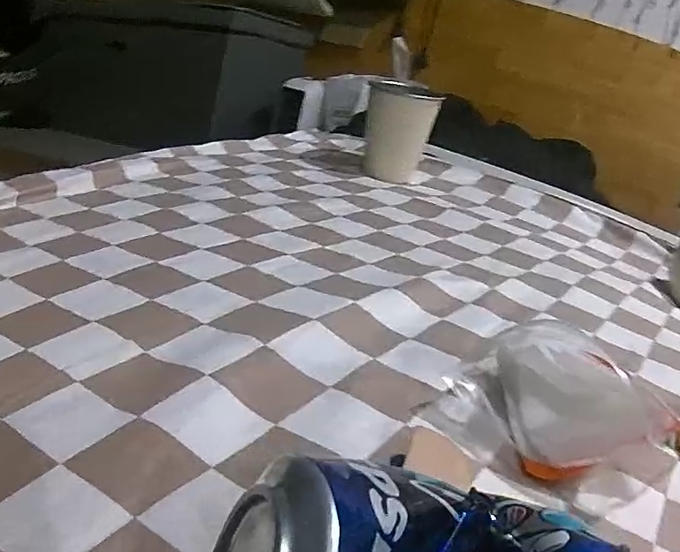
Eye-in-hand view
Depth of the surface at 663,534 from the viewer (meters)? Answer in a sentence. In camera coordinates, the surface at 663,534 has a depth of 0.236 m.
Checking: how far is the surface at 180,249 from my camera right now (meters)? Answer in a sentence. The surface at 180,249 is at a depth of 0.423 m.
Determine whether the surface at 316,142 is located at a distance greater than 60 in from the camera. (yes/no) no
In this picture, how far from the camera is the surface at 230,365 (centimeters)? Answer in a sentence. Along the camera's viewing axis, the surface at 230,365 is 29.3 cm out.
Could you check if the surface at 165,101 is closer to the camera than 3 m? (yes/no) yes
